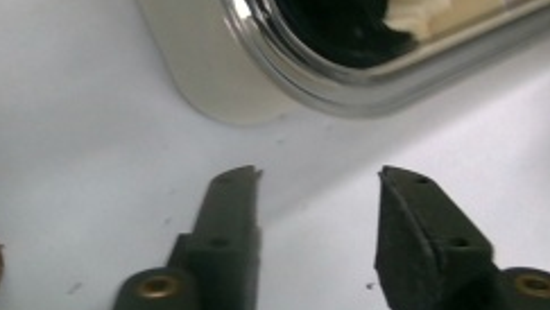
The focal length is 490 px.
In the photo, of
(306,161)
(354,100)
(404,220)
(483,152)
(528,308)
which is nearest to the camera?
(528,308)

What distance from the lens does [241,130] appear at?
18.3cm

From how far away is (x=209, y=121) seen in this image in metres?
0.18

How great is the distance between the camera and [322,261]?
0.619ft

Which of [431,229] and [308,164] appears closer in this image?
[431,229]

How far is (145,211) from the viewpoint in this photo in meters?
0.16

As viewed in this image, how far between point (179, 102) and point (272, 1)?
7.6 cm

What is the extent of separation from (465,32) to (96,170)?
118 millimetres

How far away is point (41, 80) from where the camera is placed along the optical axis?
0.512 ft

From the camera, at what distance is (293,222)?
18.6 centimetres

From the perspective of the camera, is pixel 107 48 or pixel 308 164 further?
pixel 308 164

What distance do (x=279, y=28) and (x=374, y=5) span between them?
52mm

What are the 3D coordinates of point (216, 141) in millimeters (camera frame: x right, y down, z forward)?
(-21, -5, 178)

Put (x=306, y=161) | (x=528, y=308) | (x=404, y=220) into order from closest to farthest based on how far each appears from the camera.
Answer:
(x=528, y=308) → (x=404, y=220) → (x=306, y=161)

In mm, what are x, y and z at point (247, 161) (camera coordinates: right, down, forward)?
(-10, 3, 182)

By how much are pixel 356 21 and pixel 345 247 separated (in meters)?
0.09

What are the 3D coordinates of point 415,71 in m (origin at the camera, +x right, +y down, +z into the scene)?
(0.033, -0.020, 0.117)

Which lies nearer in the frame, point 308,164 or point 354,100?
point 354,100

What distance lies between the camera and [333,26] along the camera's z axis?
133 mm

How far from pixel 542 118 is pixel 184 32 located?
19.4 cm

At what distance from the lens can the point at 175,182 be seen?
0.17 metres

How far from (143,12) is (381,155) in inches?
4.32

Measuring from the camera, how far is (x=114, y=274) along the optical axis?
15.6cm
